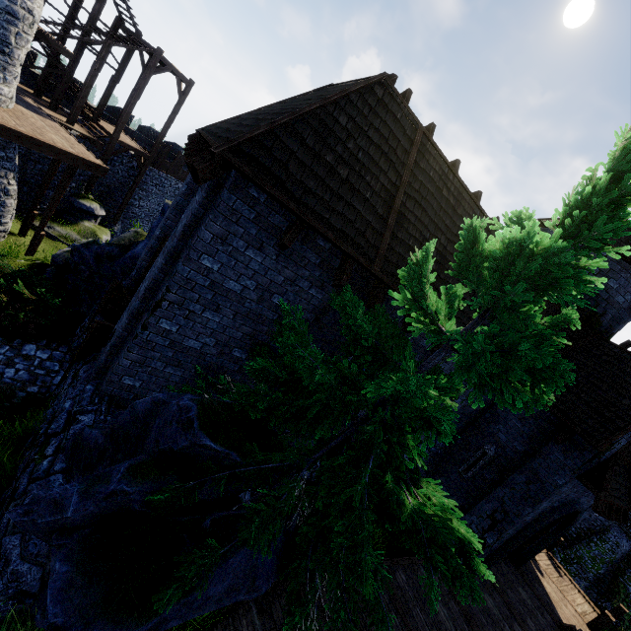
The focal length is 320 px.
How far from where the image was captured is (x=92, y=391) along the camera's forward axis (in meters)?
6.41

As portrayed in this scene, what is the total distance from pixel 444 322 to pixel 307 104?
4871mm

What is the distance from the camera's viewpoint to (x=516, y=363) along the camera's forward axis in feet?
11.6

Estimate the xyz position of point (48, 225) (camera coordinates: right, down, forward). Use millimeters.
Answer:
(-16418, -5553, 19422)

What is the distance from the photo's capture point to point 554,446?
10.1m

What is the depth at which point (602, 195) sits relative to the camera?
4.12 meters

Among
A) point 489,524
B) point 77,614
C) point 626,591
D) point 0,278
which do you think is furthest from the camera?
point 626,591

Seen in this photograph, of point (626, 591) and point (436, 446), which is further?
point (626, 591)

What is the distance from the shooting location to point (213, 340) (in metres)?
6.51

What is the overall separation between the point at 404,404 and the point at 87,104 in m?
26.6

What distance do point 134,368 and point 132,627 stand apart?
4.04m

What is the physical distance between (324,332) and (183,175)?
90.7 feet

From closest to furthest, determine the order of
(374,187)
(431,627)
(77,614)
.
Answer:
(77,614) → (374,187) → (431,627)

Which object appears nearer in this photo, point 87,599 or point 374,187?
point 87,599

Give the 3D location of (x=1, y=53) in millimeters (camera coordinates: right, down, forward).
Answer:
(-12395, -10332, 12453)

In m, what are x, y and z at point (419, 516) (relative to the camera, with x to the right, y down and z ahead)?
(1.24, 2.38, 3.75)

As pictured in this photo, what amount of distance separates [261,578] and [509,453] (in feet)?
33.5

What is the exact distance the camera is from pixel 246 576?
405 cm

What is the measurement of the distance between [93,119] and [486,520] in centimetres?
3012

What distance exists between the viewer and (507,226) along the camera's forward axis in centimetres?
492

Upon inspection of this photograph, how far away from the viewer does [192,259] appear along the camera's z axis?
5555 millimetres

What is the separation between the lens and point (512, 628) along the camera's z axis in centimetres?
973
